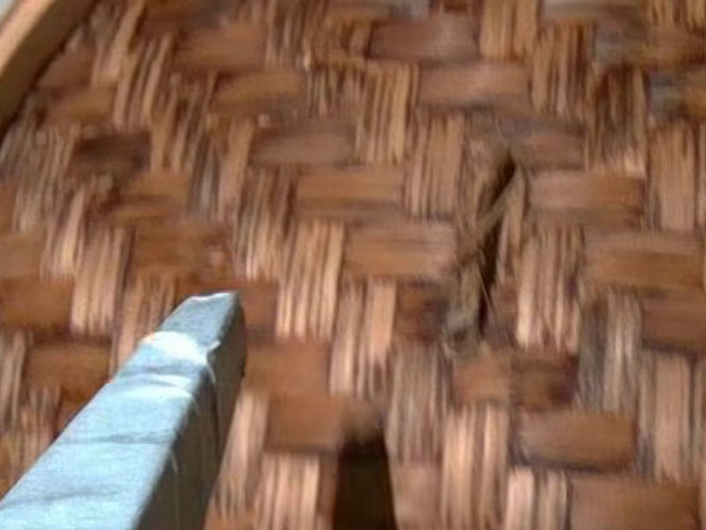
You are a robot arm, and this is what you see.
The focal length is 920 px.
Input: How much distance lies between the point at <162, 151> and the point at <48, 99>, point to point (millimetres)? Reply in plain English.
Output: The Euclidean distance from the point at <162, 151> to the point at <48, 99> measures 37 mm.
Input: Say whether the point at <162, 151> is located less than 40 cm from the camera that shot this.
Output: yes
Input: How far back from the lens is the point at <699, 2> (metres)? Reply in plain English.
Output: The distance between the lens and the point at <699, 2> is 0.21 m.
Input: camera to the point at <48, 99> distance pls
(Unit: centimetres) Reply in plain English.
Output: From the lens, the point at <48, 99> is about 25 cm away.
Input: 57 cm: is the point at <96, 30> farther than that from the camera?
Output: no
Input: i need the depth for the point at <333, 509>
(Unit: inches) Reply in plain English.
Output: The depth of the point at <333, 509> is 7 in.
